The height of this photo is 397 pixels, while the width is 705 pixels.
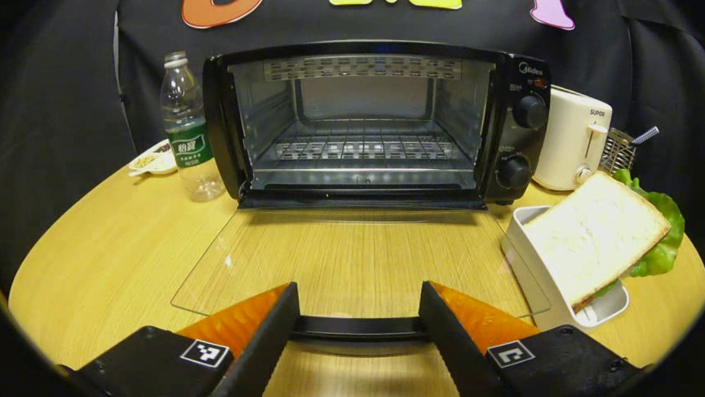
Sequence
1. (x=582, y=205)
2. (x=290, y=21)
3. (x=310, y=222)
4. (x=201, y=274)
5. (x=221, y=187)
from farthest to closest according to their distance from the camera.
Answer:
1. (x=290, y=21)
2. (x=221, y=187)
3. (x=310, y=222)
4. (x=201, y=274)
5. (x=582, y=205)

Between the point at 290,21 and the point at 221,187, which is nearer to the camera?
the point at 221,187

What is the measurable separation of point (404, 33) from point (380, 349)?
0.65 meters

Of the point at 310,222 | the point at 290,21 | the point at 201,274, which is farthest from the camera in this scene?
the point at 290,21

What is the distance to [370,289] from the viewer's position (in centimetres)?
18.9

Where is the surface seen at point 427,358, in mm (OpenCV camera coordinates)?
(47, 118, 133)

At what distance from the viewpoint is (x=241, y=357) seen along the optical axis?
0.07 meters

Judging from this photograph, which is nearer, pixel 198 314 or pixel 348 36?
pixel 198 314

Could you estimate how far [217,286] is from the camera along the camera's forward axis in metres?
0.19

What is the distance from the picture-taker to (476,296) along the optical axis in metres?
0.17

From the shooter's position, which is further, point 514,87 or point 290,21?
point 290,21

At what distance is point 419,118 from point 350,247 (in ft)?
0.95

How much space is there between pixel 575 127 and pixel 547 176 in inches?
3.43

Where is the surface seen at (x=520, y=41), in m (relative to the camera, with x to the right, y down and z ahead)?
(0.429, -0.452, 0.443)

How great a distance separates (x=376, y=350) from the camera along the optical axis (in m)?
0.14

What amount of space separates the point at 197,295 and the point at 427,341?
180 mm

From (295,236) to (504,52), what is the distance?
0.27 meters

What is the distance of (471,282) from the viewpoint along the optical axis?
18.5 cm

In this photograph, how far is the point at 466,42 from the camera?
0.47 meters

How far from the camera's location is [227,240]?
23.9cm

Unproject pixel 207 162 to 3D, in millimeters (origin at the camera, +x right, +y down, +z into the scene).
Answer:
(-175, -46, 277)

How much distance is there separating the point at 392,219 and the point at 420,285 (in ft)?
0.30

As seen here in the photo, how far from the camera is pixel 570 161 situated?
0.24 metres
